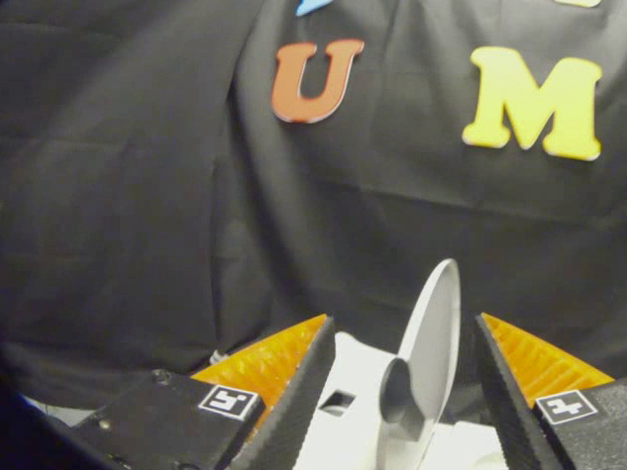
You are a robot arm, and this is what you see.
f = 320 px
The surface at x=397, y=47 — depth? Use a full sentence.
Along the camera's viewing axis, the surface at x=397, y=47 is 812 mm out.
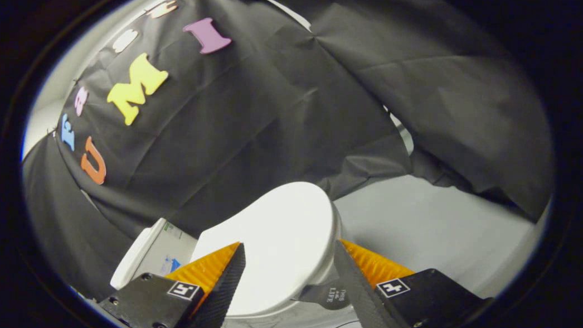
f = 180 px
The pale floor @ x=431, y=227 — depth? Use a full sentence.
Along the camera's viewing axis, the pale floor @ x=431, y=227 is 436 mm out.
